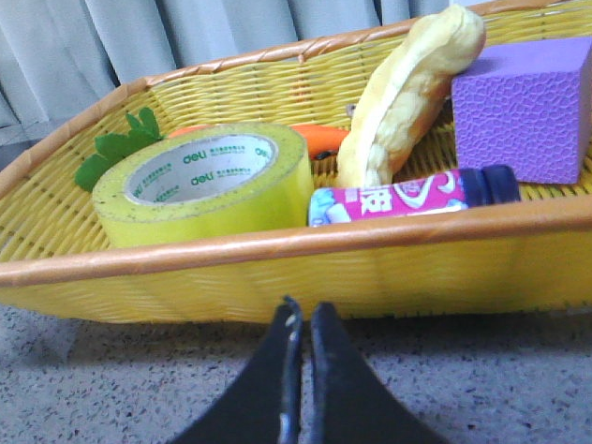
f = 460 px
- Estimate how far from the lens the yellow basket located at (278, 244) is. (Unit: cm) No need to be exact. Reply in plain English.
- The distance from the camera to the yellow basket located at (278, 244) is 14 centimeters.
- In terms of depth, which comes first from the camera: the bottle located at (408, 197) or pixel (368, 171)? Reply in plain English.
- Weighing the bottle located at (408, 197) against pixel (368, 171) for camera distance, the nearer is the bottle located at (408, 197).
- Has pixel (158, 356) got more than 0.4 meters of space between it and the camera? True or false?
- False.
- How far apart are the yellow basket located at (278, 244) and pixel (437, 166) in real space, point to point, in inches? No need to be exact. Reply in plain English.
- Straight-line distance, the yellow basket located at (278, 244) to pixel (437, 166): 7 inches.
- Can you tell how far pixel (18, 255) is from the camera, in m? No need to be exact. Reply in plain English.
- The camera is separated from pixel (18, 255) by 0.24 meters.
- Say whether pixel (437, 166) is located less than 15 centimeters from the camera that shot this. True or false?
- False.
